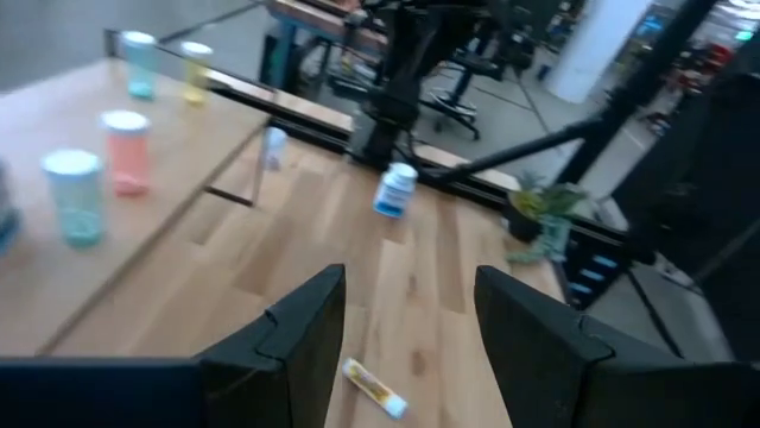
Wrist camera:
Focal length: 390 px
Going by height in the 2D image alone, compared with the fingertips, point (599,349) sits lower.
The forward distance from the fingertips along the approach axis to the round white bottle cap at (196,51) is 0.34 m.
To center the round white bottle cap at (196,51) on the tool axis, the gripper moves 0.21 m left and 0.08 m up.
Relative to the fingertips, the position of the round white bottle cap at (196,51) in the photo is higher.
